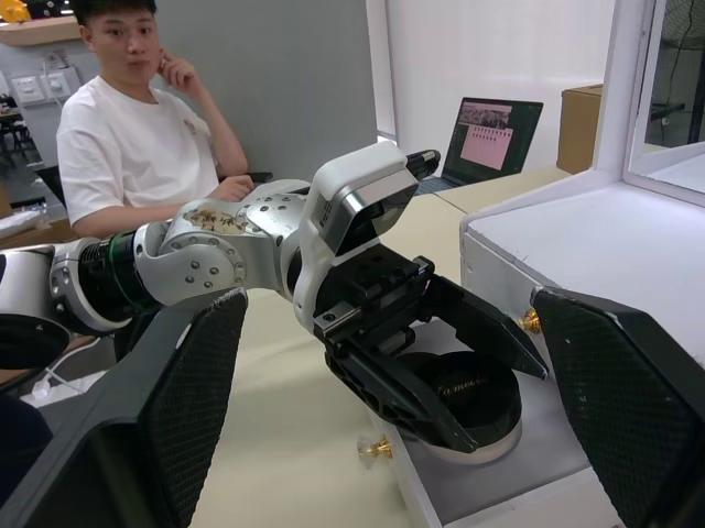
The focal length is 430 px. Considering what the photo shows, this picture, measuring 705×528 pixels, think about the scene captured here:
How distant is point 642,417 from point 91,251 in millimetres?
292

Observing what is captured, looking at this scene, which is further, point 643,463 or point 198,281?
point 198,281

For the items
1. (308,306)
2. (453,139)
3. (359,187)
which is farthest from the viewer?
(453,139)

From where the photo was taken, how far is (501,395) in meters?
0.19

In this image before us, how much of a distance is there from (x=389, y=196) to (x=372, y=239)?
5.2 cm

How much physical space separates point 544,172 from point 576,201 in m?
0.50

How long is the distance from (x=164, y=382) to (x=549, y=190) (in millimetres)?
287

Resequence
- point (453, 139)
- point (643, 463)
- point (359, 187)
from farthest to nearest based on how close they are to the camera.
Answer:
point (453, 139), point (359, 187), point (643, 463)

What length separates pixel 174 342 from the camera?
69 millimetres

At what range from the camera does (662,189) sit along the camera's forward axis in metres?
0.27

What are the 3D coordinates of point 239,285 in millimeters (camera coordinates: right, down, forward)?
(-66, 16, 259)

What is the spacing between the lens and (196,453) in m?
0.07

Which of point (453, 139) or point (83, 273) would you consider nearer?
point (83, 273)

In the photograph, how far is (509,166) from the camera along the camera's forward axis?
1042 mm

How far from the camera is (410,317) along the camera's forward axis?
22.6cm

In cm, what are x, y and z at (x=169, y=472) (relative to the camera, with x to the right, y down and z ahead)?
(-2.6, 3.1, 6.2)

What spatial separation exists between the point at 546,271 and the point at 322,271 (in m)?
0.11

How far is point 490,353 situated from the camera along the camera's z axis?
21.0cm

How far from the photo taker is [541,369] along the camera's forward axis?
0.620ft

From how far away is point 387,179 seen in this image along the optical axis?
17.5cm

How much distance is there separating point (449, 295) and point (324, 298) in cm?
6.7

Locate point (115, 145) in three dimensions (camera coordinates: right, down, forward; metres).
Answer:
(-0.512, -0.246, 0.935)

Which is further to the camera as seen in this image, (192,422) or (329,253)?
(329,253)
